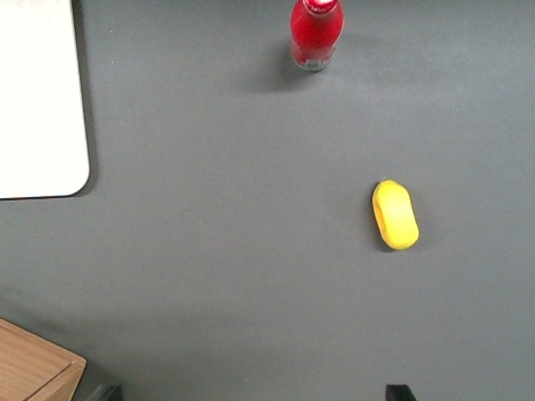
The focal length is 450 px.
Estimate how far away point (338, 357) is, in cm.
58.7
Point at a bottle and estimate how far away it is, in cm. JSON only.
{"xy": [316, 16], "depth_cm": 37.8}
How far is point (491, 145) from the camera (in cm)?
54.4
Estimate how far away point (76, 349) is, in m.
0.594
